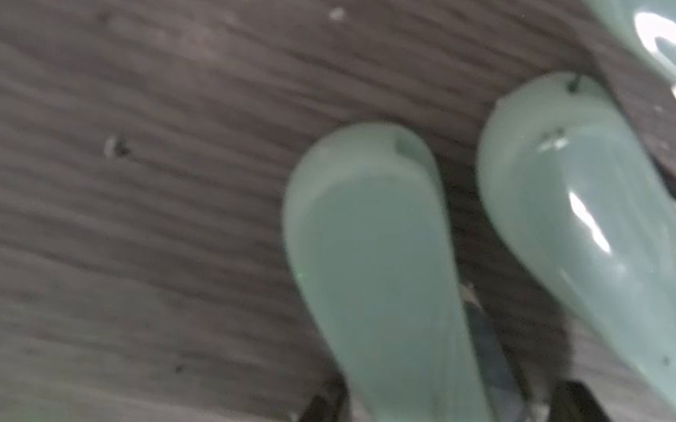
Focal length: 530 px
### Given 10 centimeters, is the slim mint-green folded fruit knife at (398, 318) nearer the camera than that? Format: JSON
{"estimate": true}

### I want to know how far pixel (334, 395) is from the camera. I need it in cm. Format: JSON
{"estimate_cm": 9.6}

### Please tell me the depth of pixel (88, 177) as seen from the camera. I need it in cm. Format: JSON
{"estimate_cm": 7.7}

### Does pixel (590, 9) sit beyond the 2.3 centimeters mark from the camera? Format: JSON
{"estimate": true}

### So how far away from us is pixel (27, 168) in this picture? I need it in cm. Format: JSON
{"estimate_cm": 7.7}

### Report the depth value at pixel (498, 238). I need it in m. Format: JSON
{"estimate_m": 0.078}

